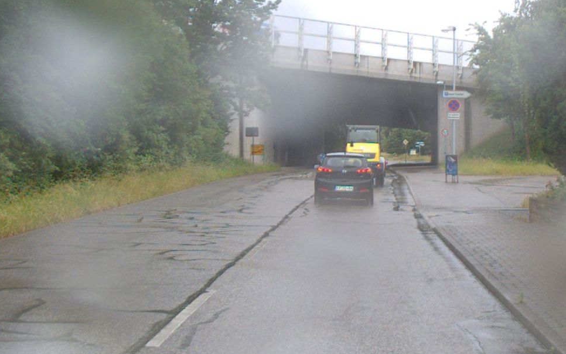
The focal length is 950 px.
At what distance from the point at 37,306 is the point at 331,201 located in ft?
60.5

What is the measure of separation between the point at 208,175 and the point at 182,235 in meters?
26.4

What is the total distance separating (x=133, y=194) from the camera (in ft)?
88.7

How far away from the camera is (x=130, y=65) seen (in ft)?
104

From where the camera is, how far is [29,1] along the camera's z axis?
93.9 feet

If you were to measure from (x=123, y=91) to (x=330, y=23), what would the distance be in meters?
44.1

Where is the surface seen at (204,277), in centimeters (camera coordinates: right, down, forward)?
(-91, 112, 1122)

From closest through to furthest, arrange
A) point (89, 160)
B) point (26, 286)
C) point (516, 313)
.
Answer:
point (516, 313) < point (26, 286) < point (89, 160)

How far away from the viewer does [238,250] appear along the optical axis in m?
14.0

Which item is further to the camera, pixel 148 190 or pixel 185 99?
pixel 185 99

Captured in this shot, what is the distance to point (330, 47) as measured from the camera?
7386 cm

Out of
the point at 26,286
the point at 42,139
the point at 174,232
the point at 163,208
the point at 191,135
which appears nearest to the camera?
the point at 26,286

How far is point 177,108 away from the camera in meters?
41.8

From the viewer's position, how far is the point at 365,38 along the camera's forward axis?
75520 millimetres

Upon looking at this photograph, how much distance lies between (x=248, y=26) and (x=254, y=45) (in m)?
1.36

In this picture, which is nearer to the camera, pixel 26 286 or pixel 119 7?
pixel 26 286

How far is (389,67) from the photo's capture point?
76.2 metres

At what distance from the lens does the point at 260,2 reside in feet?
203

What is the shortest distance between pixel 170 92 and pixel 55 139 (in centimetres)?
1622

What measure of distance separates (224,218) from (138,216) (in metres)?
1.92

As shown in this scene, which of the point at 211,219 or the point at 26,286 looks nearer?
the point at 26,286

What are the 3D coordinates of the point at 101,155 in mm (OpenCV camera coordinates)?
(-6380, -755, 34045)

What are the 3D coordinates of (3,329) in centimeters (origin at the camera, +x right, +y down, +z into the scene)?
(-223, 116, 784)
